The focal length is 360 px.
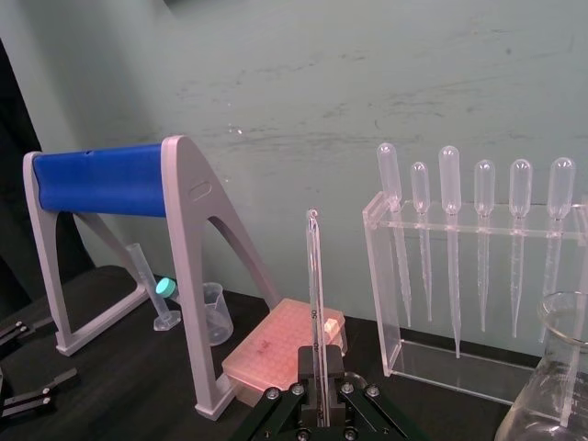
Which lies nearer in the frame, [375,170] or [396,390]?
[396,390]

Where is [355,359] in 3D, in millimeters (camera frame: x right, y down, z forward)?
(65, 150, 407)

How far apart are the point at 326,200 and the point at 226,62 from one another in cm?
33.2

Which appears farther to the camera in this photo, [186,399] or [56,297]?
[56,297]

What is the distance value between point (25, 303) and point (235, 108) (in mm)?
682

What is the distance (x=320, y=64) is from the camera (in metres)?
0.604

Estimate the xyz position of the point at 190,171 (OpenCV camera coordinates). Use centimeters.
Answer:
(-9.7, -5.0, 32.8)

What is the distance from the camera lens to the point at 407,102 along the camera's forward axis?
1.836ft

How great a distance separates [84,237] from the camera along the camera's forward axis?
1.266m

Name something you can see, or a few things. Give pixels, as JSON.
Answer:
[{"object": "rod", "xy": [314, 304]}]

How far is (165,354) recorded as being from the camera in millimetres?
481

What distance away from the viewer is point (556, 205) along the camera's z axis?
0.814 ft

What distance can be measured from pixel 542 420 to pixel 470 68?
43.0 cm

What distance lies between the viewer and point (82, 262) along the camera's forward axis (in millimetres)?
1208

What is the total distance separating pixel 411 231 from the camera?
62.8cm

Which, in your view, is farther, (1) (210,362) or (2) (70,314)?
(2) (70,314)

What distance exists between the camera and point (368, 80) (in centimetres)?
57.5

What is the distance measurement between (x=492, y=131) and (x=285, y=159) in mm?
375
